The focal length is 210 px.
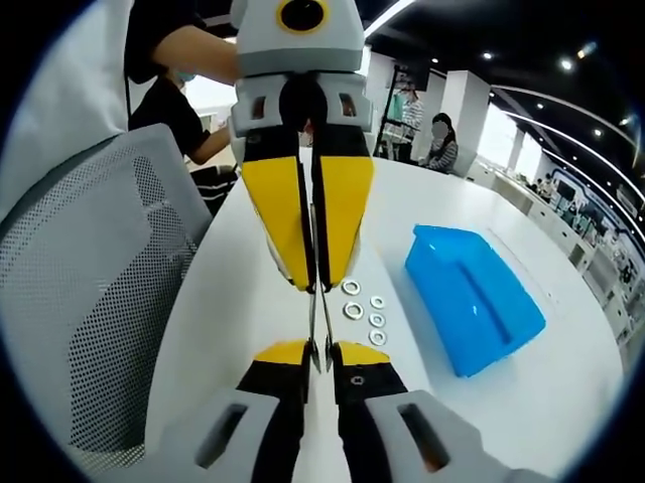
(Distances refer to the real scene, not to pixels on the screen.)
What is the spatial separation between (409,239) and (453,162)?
2035 mm

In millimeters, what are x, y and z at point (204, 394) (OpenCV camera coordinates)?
(-81, 101, 101)

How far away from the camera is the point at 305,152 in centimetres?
61.9

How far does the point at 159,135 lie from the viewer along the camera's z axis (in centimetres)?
17.3

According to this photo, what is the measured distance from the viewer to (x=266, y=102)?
0.289ft

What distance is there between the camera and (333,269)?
0.07 m

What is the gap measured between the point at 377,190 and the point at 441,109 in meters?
4.60

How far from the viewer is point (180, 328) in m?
0.14

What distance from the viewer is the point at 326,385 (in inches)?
4.97

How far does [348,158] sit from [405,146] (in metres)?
2.53

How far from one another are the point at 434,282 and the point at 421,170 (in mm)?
679

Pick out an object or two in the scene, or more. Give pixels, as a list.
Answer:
- blue rectangular plastic container [447,265]

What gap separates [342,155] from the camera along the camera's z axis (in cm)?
7.7

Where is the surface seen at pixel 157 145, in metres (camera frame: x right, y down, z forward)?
(-0.199, -0.122, 0.175)

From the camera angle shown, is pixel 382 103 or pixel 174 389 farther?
pixel 382 103

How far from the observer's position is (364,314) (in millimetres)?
183

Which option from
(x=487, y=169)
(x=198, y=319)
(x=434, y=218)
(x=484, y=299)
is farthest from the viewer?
(x=487, y=169)

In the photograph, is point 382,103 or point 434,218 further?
point 382,103
